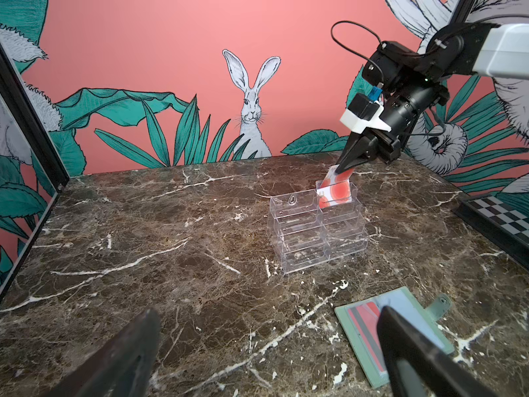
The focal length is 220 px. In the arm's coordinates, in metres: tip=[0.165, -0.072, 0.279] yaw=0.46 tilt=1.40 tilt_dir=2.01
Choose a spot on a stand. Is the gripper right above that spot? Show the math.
Stand: pixel (312, 237)
Where the gripper would land: below the image
Error right in the image ≈ 0.134 m
Error up in the image ≈ 0.299 m
Image right, in the arm's axes = (cos(yaw), sin(yaw)) = (cos(0.46), sin(0.46)) = (0.896, 0.444)
Image up, in the arm's axes = (-sin(yaw), cos(yaw)) = (-0.444, 0.896)
Move = error right × image right + error up × image up = 0.134 × (0.896, 0.444) + 0.299 × (-0.444, 0.896) = (-0.013, 0.327) m
Goal = tip + move = (0.165, -0.072) + (-0.013, 0.327) = (0.152, 0.255) m
Length of the move = √((-0.013)² + 0.327²) = 0.327 m
Lined up (within 0.02 m)? 0.327 ≥ 0.02, so no
